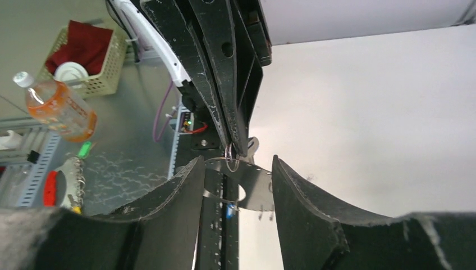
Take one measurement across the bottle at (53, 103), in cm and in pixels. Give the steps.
Actual size ~ 10.1 cm
Edge pixels: (41, 122), (67, 85)
Size in the image = sqrt((67 - 41)**2 + (122 - 85)**2) = 45 px
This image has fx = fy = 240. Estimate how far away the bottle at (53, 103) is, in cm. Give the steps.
Depth = focal length * actual size / size in the image = 240 * 10.1 / 45 = 53.9 cm
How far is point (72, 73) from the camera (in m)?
0.694
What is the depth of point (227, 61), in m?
0.153
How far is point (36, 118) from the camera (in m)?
0.543
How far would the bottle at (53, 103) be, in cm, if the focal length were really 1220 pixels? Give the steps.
Depth = focal length * actual size / size in the image = 1220 * 10.1 / 45 = 273.8 cm
